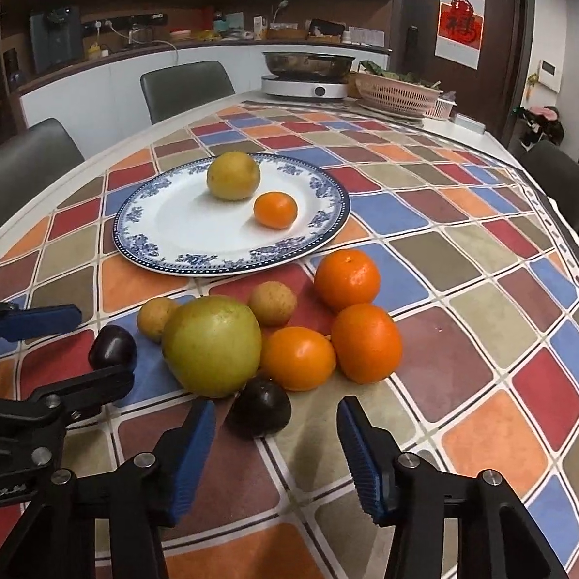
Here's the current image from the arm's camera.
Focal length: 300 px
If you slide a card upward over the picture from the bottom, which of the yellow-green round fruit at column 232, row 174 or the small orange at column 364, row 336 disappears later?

The yellow-green round fruit.

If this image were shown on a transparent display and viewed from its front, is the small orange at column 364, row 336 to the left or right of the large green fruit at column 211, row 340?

Right.

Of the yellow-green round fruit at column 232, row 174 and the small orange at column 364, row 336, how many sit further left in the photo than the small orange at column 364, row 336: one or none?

One.

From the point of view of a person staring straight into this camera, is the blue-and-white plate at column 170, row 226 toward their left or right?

Right.

